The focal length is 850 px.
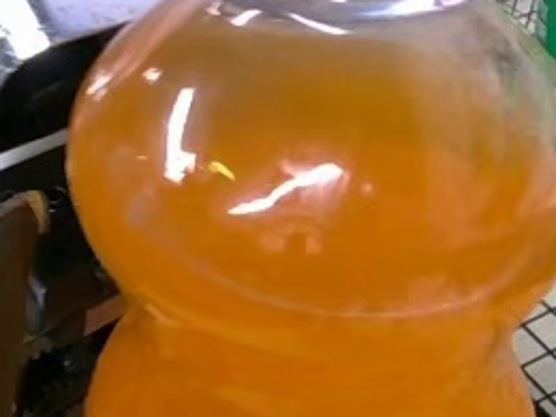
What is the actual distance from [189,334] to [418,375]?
0.024 m

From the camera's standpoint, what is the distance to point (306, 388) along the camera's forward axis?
0.286ft

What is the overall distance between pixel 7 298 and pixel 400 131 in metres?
0.043

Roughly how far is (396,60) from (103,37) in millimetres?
39

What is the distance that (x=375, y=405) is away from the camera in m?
0.090

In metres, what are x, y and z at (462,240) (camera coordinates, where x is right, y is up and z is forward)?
(0.017, -0.003, 0.080)

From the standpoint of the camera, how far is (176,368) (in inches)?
3.77

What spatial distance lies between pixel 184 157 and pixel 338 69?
17 mm

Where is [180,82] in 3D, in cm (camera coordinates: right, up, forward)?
(-1.0, 1.2, 8.2)

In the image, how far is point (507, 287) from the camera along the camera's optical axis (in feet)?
0.277

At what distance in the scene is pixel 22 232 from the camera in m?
0.090

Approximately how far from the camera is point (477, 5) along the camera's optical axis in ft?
0.275

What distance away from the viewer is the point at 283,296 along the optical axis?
3.13 inches

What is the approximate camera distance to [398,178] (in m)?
0.077

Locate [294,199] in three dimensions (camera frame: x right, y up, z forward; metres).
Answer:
(0.001, 0.001, 0.078)

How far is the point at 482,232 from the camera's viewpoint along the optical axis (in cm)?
8.0
